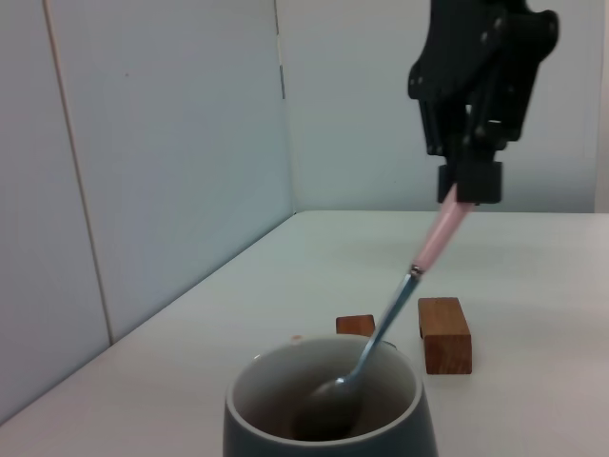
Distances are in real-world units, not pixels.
How far are the spot at pixel x=156, y=255 and the spot at pixel x=189, y=62 from each other? No need to be exact. Write numbers in words.
One hundred ninety-four millimetres

Give me the range from the camera to the spot at pixel x=208, y=162. No need to be exact. Write numbers in words.
Six hundred nine millimetres

Give the depth of the spot at pixel x=43, y=436 relative to the camera. No need to be exact. Write numbers in words.
Three hundred sixty-eight millimetres

What's the depth to the spot at pixel x=245, y=321? No need to be exact. Write numbers in words.
Four hundred ninety-seven millimetres

Checking: how far is the spot at pixel x=42, y=188 from the spot at pixel x=245, y=321? No need to be exact. Write numbers in words.
One hundred ninety-three millimetres

Compute the depth of the spot at pixel x=189, y=62 in camera coordinates. No need to be exact. Write numbers in words.
Five hundred seventy-two millimetres

